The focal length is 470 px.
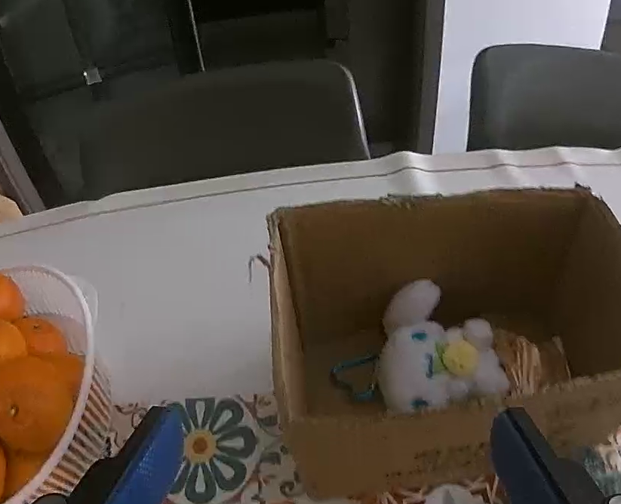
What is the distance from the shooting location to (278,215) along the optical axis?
0.292 meters

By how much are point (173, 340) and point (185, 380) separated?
4.6cm

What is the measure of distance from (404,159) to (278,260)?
347 mm

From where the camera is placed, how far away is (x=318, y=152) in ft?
1.888

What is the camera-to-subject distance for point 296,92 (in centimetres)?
54.1

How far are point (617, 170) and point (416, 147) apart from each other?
106.6cm

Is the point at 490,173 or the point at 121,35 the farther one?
the point at 121,35

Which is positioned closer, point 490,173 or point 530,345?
point 530,345

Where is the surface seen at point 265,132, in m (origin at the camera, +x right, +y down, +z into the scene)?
(-0.056, -0.148, 0.561)

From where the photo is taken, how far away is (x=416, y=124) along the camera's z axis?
151.7 centimetres

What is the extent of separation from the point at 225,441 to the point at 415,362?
0.163 m

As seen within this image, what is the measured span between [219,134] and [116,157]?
0.458ft

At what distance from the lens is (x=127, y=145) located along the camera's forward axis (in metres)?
0.555

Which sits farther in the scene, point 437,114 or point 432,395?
point 437,114

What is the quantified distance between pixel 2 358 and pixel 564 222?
43.0 centimetres

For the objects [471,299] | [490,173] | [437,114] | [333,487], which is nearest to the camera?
[333,487]

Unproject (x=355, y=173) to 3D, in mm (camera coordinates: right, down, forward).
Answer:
(54, -95, 558)

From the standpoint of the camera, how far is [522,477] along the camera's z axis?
85mm

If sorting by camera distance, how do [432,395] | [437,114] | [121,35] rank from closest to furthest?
1. [432,395]
2. [121,35]
3. [437,114]

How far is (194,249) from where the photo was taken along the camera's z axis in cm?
49.5

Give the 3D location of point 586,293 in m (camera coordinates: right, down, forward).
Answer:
(0.212, 0.028, 0.311)

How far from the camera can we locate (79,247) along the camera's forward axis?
1.701 ft

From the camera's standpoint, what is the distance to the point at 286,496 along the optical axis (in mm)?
311
